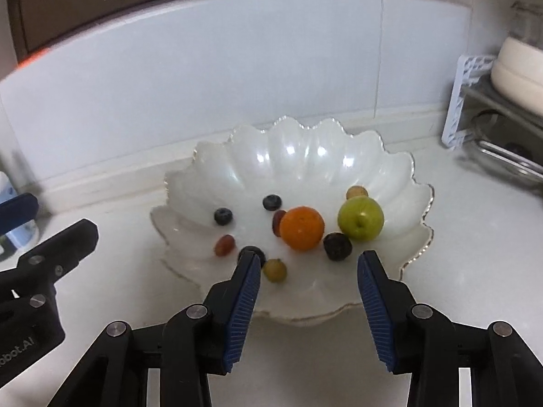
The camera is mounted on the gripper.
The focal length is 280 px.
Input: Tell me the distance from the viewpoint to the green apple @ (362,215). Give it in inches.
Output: roughly 10.7 in
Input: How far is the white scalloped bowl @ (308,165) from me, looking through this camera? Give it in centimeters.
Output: roughly 38.2 cm
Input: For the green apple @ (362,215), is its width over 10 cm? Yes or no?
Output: no
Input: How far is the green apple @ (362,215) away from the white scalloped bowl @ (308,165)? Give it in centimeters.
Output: roughly 13.3 cm
